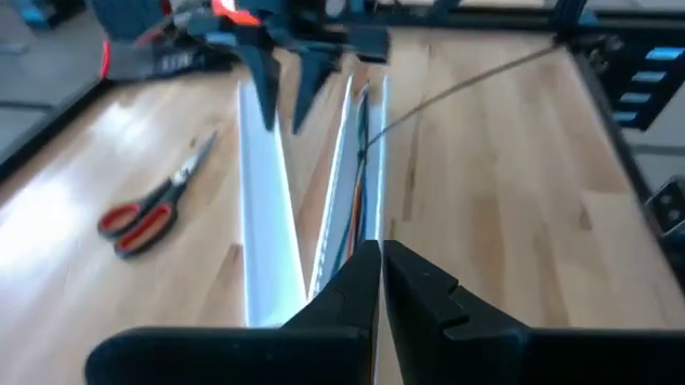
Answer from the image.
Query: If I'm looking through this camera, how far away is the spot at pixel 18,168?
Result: That's 0.445 meters.
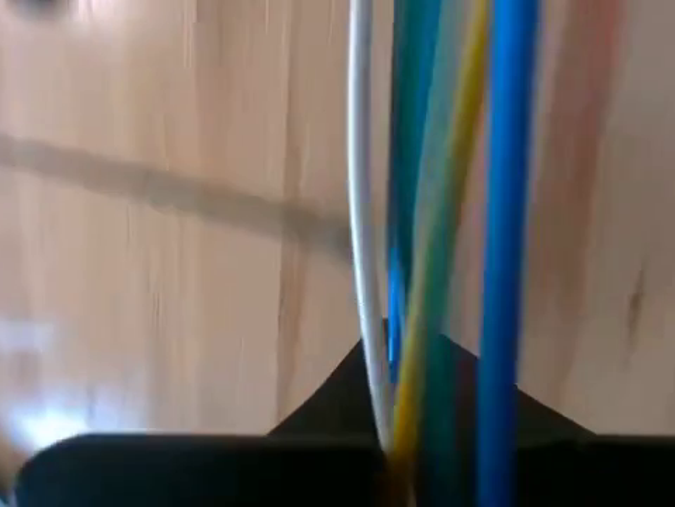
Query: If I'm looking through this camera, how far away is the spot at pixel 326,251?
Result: That's 0.165 meters.
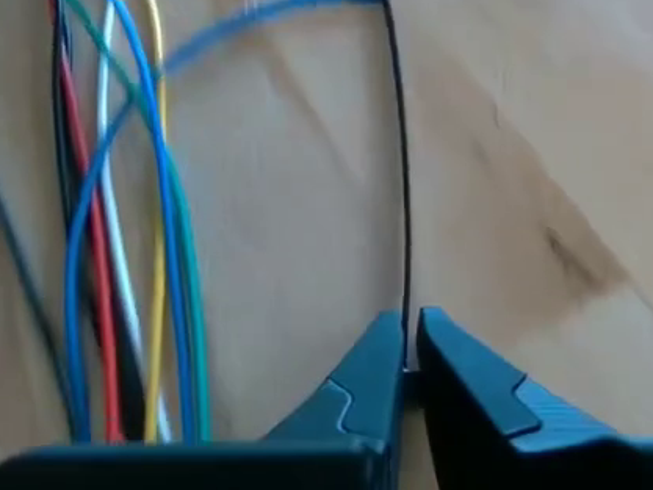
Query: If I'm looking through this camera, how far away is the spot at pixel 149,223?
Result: That's 0.118 meters.
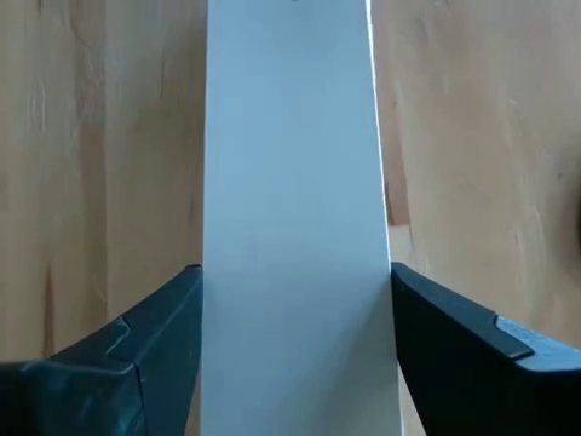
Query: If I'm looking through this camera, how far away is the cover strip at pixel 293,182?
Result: That's 0.105 meters.
